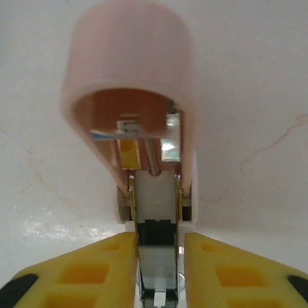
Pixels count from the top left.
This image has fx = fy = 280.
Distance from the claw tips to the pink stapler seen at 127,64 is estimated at 0.070 m.
